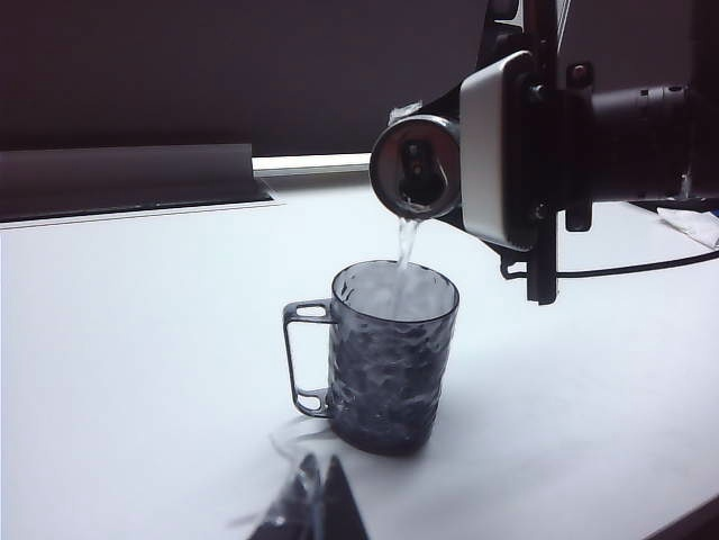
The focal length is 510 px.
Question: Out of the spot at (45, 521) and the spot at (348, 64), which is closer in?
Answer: the spot at (45, 521)

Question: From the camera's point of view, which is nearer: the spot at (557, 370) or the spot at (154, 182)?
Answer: the spot at (557, 370)

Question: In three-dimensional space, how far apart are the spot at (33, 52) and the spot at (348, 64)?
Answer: 39.8 cm

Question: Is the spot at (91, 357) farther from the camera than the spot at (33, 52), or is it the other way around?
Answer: the spot at (33, 52)

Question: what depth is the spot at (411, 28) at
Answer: 77.7 cm

